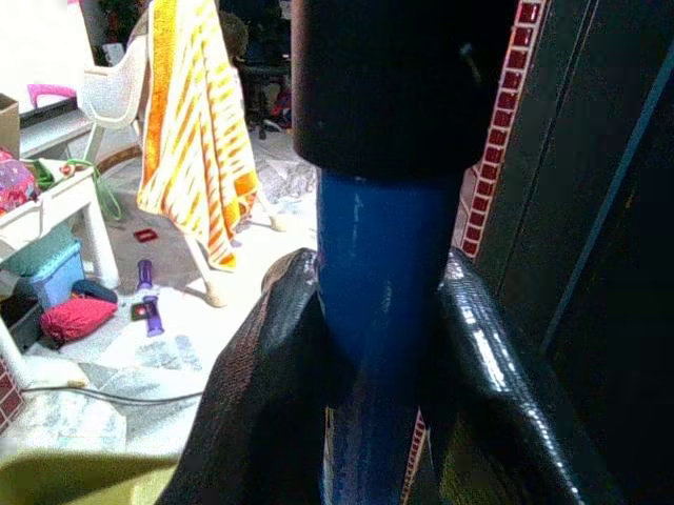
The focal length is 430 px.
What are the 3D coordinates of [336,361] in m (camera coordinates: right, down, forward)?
(0.000, 0.019, 0.070)

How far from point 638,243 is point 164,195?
1115 millimetres

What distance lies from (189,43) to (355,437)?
1297 mm

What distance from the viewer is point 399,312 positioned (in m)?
0.063

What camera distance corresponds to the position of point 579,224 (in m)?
0.478

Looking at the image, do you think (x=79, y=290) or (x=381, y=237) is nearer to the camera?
(x=381, y=237)

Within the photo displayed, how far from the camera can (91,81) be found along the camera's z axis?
1.193 m

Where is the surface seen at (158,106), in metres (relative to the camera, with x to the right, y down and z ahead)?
(-0.488, -0.387, 1.161)

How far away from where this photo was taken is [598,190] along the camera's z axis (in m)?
0.456

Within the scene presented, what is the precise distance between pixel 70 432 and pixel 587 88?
44.63 inches

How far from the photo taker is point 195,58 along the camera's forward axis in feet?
3.879

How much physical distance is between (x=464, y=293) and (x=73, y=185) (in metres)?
1.303

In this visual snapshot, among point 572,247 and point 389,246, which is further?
point 572,247

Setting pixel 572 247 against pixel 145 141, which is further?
pixel 145 141

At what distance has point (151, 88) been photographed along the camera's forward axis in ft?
3.757

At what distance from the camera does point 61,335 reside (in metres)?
1.131

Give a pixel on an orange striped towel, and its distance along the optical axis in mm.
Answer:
(201, 147), 1261 mm

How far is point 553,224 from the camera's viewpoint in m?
0.482
